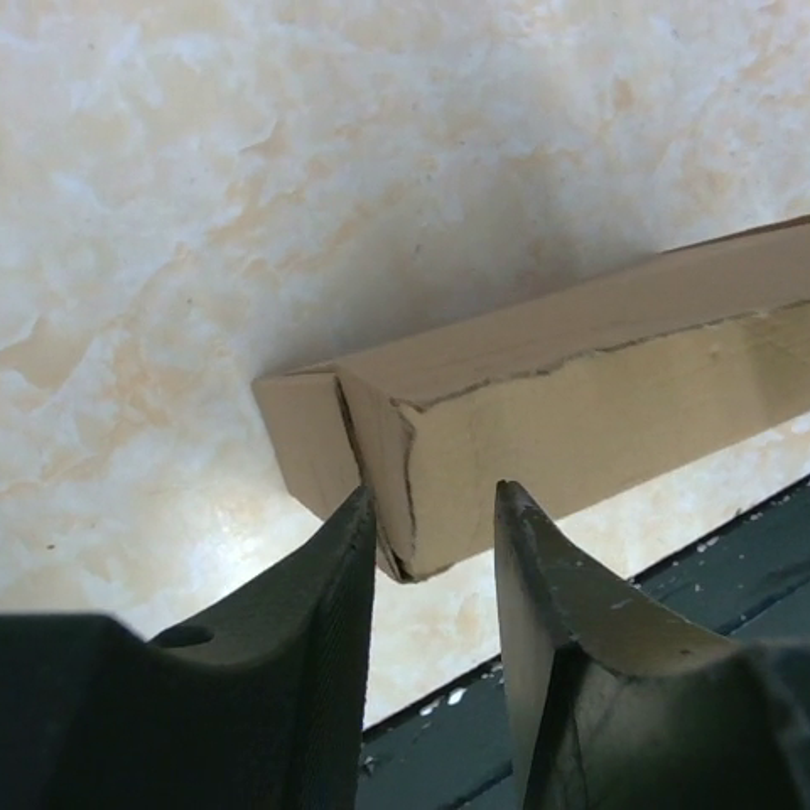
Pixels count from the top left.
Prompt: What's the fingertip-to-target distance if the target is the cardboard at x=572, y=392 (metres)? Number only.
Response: 0.076

